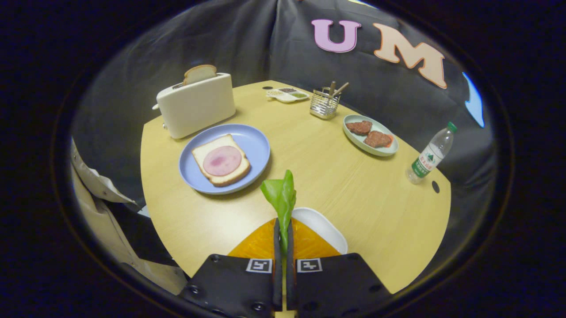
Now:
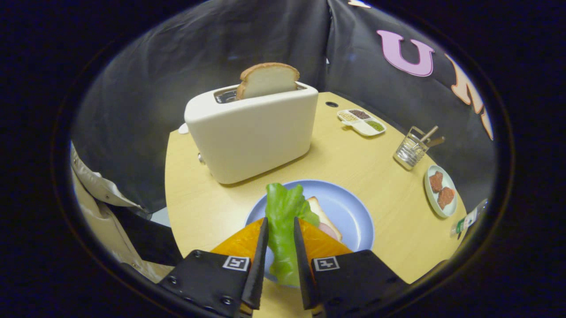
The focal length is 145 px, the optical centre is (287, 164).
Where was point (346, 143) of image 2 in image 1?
[268, 108]
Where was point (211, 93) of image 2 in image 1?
[171, 87]
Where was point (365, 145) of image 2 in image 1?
[285, 108]
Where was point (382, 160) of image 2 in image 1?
[298, 115]
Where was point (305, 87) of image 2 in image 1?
[222, 74]
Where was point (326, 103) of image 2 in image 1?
[263, 88]
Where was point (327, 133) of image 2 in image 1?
[255, 105]
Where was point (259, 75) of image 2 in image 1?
[193, 72]
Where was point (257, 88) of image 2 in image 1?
[193, 79]
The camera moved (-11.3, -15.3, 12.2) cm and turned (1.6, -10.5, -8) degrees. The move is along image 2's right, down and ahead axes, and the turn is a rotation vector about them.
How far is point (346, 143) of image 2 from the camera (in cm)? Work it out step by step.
In image 1: (268, 108)
Lens distortion: too large to triangulate
Depth by eye ≈ 37.6 cm
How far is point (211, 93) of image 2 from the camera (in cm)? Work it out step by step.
In image 1: (171, 87)
Lens distortion: too large to triangulate
Depth by eye ≈ 19.2 cm
